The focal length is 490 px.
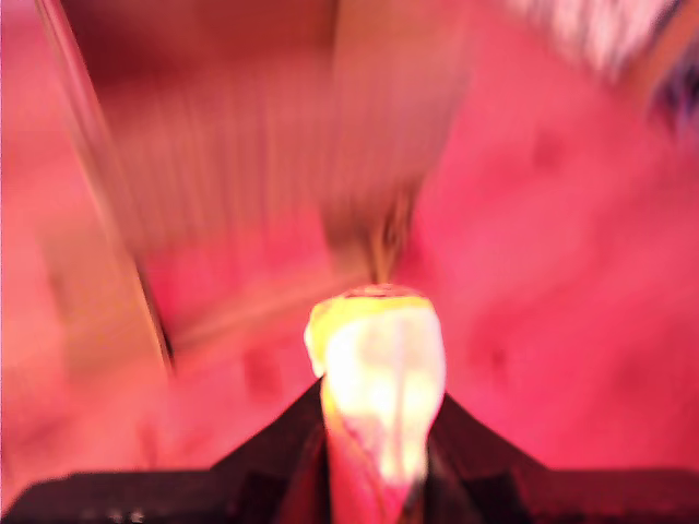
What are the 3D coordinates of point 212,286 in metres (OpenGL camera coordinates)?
(-0.086, -0.012, -0.302)

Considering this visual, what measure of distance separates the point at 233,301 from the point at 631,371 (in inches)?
10.26

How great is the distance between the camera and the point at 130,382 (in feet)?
0.899

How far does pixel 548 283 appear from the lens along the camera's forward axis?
0.356 meters

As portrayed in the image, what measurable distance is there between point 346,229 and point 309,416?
0.241 m

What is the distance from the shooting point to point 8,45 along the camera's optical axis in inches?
16.40

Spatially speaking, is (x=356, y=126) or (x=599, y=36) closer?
(x=356, y=126)

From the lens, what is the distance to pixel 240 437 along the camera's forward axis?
266 millimetres

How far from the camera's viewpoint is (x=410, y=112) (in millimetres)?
205

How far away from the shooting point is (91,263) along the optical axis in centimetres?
31.2

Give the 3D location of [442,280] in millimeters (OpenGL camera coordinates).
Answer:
(63, -10, -344)

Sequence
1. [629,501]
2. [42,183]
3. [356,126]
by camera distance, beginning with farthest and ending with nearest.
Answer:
[42,183], [356,126], [629,501]

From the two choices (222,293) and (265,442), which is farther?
(222,293)

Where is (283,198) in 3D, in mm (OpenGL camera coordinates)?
(-30, 30, -213)

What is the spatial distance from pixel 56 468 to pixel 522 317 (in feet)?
0.938

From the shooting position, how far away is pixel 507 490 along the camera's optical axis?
0.055 metres

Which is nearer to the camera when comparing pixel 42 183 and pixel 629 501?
pixel 629 501

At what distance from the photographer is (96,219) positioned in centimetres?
33.1

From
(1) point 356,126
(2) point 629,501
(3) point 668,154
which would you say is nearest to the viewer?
(2) point 629,501

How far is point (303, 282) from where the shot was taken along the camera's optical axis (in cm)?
31.3

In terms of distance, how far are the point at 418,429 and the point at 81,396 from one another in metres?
0.241

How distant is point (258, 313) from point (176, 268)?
6.0 cm

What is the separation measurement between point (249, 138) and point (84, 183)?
225mm
